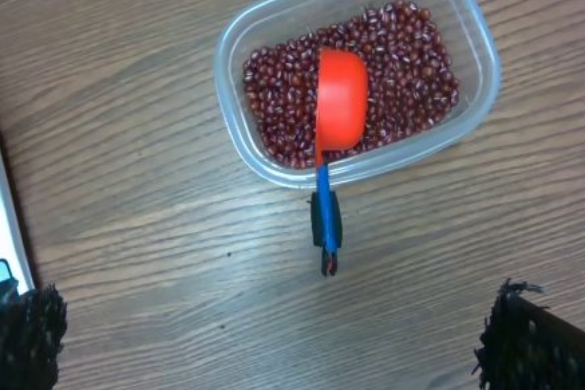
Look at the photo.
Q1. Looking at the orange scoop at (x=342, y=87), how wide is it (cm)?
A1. Somewhere near 2.9cm.

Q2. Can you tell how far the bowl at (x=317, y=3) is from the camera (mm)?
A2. It's roughly 271mm from the lens.

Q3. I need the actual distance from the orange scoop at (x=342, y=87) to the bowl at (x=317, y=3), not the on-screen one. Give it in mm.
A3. The distance is about 61mm.

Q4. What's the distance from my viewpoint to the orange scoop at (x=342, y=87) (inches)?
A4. That's 9.8in.

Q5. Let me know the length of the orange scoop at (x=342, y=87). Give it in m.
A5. Approximately 0.058m.

